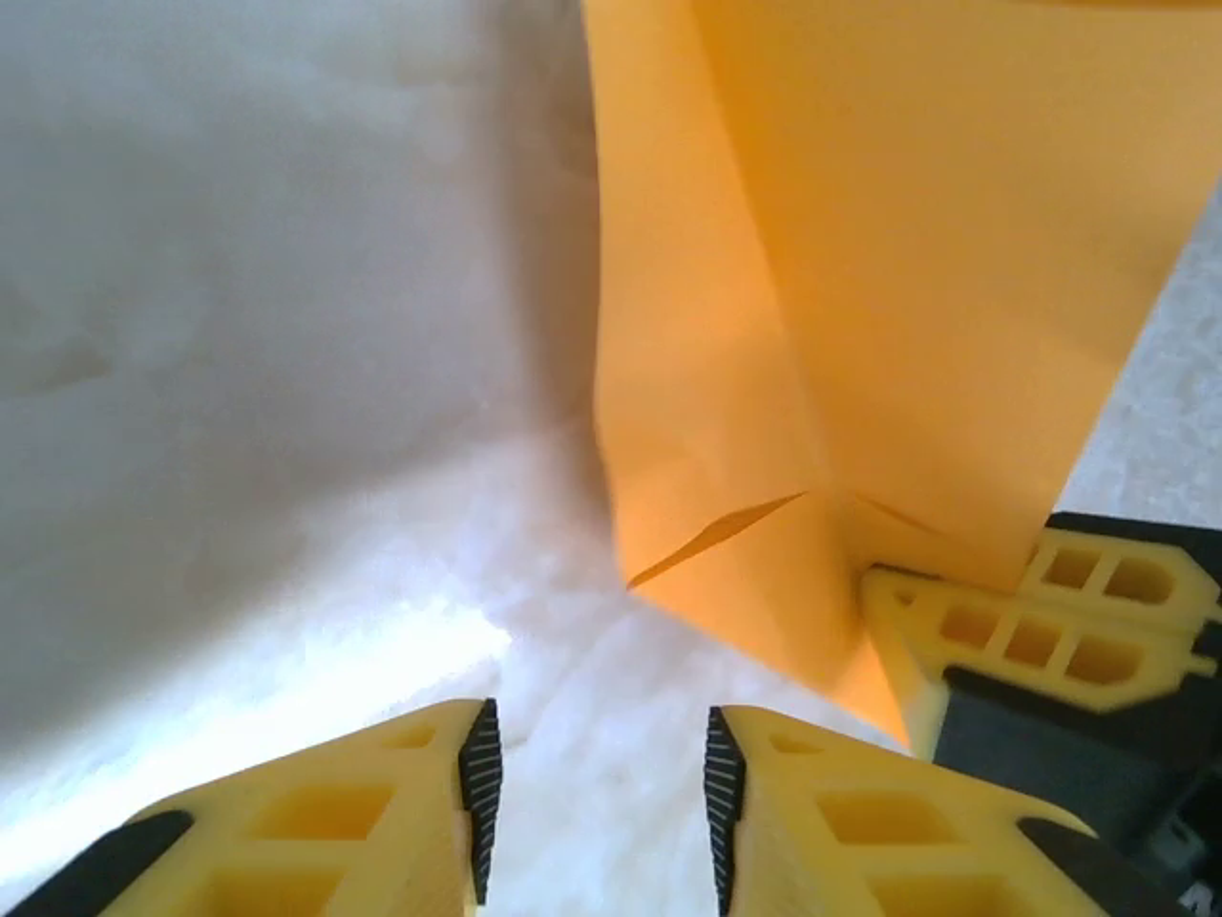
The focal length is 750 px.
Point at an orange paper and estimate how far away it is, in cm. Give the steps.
Location: (898, 220)
Edge pixels: (598, 367), (1117, 367)
Span in pixels = 1117 - 598 = 519 px
True span ~ 7.5 cm
Distance from the camera = focal length * true span / span in pixels = 750 * 7.5 / 519 = 10.8 cm
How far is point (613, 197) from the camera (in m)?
0.12
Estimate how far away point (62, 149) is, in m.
0.08
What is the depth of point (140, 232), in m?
0.09
